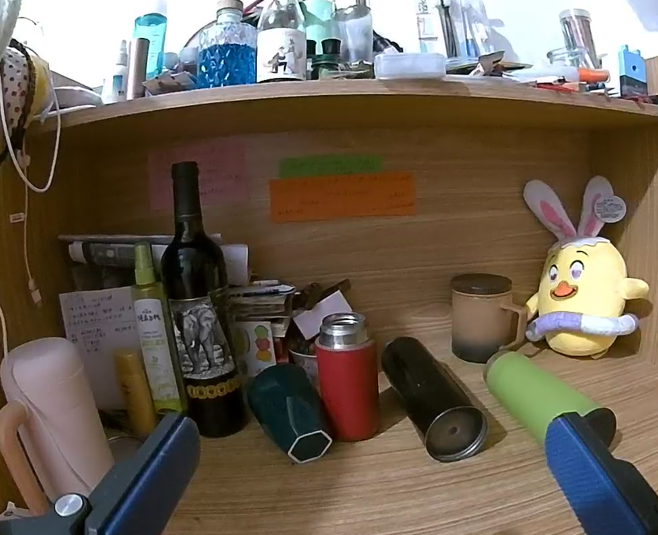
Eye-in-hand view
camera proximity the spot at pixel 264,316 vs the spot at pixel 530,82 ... The spot at pixel 530,82
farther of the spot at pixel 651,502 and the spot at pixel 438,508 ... The spot at pixel 438,508
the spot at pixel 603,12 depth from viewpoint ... 51 centimetres
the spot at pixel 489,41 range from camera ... 52 centimetres
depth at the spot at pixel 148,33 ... 42 centimetres
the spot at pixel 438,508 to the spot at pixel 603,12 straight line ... 80 centimetres
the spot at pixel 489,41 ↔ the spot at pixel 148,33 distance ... 47 centimetres
